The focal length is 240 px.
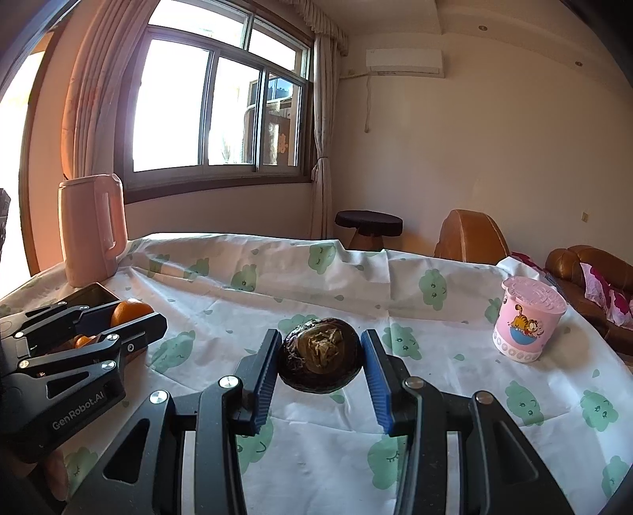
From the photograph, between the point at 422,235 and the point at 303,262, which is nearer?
the point at 303,262

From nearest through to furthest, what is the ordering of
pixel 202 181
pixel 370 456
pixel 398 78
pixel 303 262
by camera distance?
pixel 370 456 → pixel 303 262 → pixel 202 181 → pixel 398 78

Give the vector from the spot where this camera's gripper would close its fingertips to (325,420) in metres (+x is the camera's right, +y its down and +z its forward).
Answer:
(0.004, 0.080, 0.038)

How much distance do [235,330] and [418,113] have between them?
8.182 ft

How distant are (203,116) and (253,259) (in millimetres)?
1386

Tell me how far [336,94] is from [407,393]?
104.87 inches

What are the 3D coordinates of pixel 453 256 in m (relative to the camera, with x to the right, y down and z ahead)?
(0.753, -0.095, 1.219)

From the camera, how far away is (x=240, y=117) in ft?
4.800

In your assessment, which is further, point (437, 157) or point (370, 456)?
point (437, 157)

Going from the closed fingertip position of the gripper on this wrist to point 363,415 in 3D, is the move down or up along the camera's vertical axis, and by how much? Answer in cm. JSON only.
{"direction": "down", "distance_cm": 7.9}

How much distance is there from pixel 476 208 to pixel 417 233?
65.7cm

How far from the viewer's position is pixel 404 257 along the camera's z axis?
36.6cm

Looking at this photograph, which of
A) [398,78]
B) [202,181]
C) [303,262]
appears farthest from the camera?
[398,78]

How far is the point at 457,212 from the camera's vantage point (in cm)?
123.7

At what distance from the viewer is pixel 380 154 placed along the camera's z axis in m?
2.167

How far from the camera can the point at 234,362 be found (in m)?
0.218

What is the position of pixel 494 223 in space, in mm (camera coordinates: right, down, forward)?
(997, -283, 1098)

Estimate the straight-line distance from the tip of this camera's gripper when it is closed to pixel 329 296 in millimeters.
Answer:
206

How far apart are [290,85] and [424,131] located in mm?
1343

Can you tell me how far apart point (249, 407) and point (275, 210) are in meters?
1.992

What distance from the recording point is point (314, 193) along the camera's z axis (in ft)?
7.478

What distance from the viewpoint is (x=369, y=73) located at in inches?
73.37

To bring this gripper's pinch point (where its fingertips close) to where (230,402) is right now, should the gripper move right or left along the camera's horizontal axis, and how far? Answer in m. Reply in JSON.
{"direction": "left", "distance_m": 0.030}

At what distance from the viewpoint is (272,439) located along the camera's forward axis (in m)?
0.149

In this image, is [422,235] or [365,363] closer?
[365,363]

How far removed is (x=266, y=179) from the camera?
1755 millimetres

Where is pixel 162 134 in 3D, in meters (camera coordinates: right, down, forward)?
(-0.893, -0.788, 0.999)
